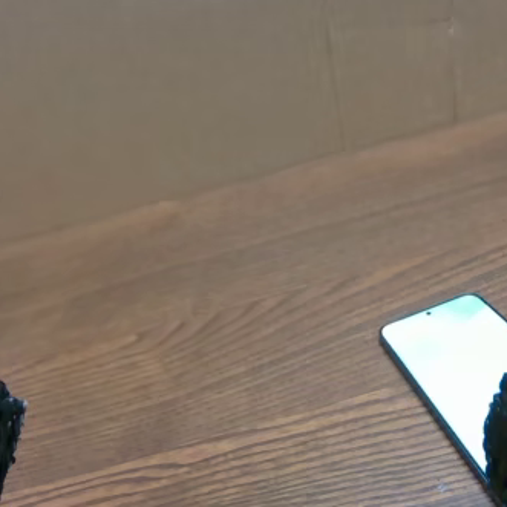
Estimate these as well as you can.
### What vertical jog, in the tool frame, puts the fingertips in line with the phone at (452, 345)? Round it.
Go 5 in down.

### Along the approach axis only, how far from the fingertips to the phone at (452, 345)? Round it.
The phone at (452, 345): 7 in.

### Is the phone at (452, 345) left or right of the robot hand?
I'd say right.

